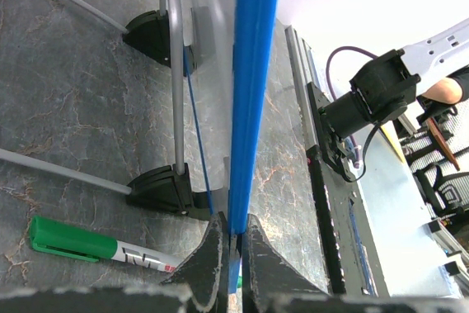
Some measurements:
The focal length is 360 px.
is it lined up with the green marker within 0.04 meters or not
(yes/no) no
